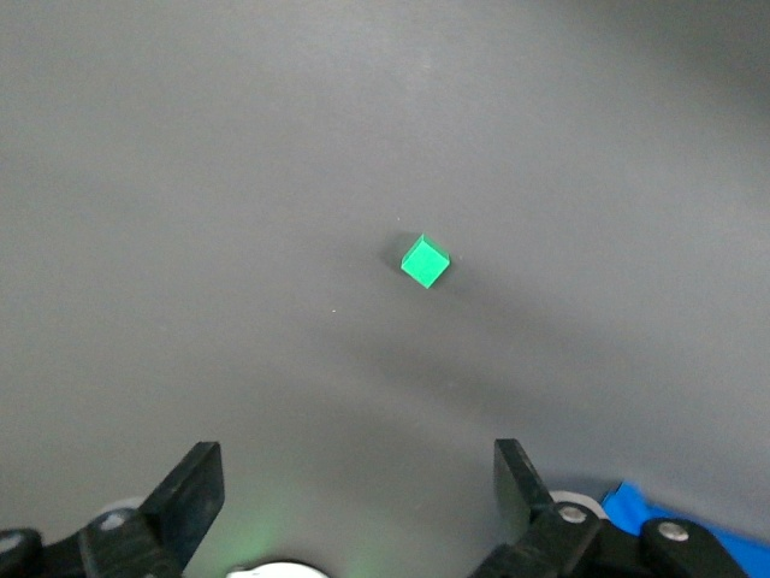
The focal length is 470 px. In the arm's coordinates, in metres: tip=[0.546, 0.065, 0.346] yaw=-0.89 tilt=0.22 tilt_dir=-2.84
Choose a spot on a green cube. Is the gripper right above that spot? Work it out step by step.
Green cube: pixel (426, 259)
Spot straight below the gripper: (404, 262)
Error right in the picture ≈ 0.022 m
Error up in the picture ≈ 0.003 m
Picture right, in the arm's axes = (cos(yaw), sin(yaw)) = (cos(-0.89), sin(-0.89)) = (0.629, -0.777)
Picture up, in the arm's axes = (-sin(yaw), cos(yaw)) = (0.777, 0.629)
Move = error right × picture right + error up × picture up = 0.022 × (0.629, -0.777) + 0.003 × (0.777, 0.629) = (0.016, -0.015) m
New position = tip + move = (0.546, 0.065) + (0.016, -0.015) = (0.562, 0.050) m
Distance to move = √(0.016² + (-0.015)²) = 0.022 m
Lined up (within 0.02 m)? 0.022 ≥ 0.02, so no
